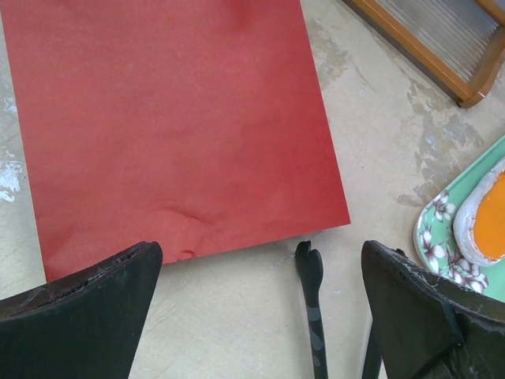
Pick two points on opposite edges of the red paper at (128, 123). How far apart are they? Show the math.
Real size ≈ 23.3 cm
Edge pixels: (23, 141), (320, 91)
Size in pixels = √((320 - 23)² + (141 - 91)²) = 301 px
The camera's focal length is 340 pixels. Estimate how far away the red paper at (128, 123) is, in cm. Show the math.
Distance from the camera = focal length × real size / size in pixels = 340 × 23.3 / 301 = 26.3 cm
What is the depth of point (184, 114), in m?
0.27
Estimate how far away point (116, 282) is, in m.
0.11
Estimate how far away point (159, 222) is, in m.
0.25
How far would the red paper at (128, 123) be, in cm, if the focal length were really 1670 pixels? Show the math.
Distance from the camera = focal length × real size / size in pixels = 1670 × 23.3 / 301 = 129.3 cm
